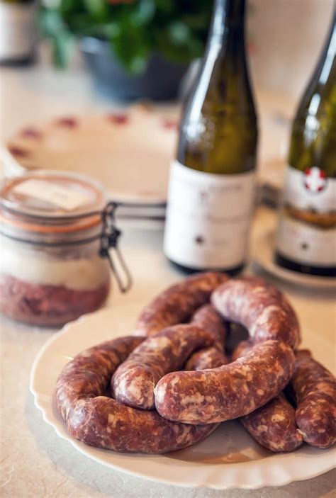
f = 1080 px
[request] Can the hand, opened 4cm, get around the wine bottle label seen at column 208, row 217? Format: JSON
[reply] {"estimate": false}
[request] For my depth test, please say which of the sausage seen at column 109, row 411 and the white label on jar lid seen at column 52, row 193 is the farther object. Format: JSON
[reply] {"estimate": "white label on jar lid"}
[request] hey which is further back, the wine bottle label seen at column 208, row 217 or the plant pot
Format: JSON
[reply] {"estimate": "plant pot"}
